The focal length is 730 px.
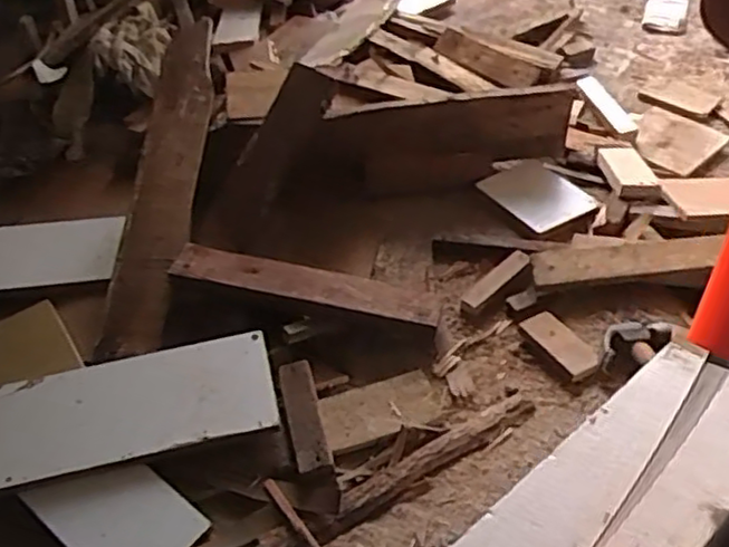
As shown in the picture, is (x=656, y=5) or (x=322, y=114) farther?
(x=656, y=5)

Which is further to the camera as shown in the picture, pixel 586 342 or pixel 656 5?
pixel 656 5

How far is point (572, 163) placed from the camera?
3.516 ft

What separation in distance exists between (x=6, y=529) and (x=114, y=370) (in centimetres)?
18.7

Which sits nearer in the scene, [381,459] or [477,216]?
[381,459]

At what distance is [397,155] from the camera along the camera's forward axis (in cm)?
99.6

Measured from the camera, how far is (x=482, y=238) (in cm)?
93.1

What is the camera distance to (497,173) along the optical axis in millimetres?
1011

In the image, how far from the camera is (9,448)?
0.706m

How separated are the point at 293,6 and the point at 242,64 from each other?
25.2 centimetres

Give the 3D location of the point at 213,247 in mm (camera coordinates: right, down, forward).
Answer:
(-184, -31, 893)

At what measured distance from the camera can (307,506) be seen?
0.671 meters

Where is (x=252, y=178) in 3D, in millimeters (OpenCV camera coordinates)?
(-139, -117, 923)

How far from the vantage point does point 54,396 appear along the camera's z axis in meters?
0.745

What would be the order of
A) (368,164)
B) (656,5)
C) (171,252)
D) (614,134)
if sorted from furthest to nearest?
(656,5) → (614,134) → (368,164) → (171,252)

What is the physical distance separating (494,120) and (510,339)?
32.3 centimetres

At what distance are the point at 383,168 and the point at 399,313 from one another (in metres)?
0.255

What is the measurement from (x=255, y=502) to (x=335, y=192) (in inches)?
17.19

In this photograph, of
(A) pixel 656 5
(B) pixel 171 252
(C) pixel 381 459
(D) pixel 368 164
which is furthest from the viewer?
(A) pixel 656 5

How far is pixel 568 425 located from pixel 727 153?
575 millimetres

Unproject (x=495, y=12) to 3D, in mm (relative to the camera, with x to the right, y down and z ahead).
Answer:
(240, -475, 1391)

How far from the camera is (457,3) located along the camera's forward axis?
4.605ft

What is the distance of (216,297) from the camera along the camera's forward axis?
2.698ft
